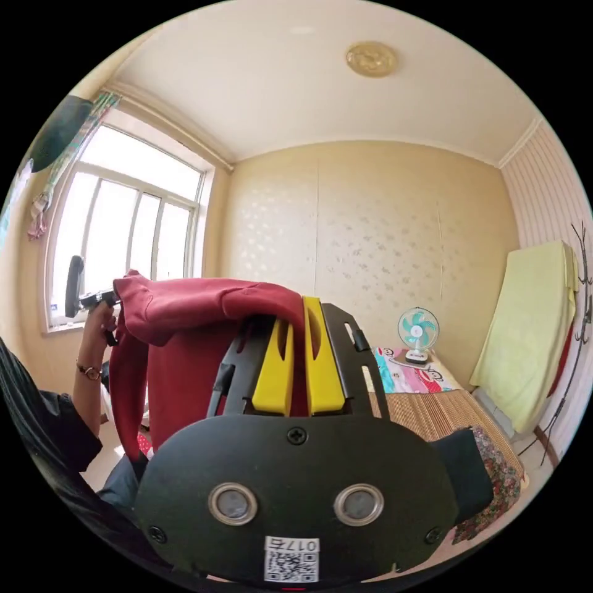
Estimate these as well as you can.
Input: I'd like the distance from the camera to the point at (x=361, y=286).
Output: 183.4 centimeters
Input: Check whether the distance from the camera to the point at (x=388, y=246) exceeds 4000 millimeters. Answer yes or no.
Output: no
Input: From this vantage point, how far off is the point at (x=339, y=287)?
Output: 191.4 centimeters
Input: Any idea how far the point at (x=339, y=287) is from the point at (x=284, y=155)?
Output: 210.9 centimeters
